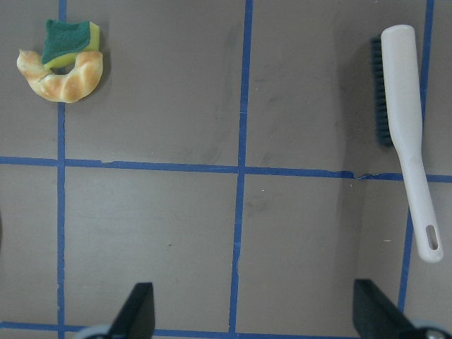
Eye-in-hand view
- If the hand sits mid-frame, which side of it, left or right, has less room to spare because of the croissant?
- Left.
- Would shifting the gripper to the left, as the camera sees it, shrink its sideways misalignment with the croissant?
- Yes.
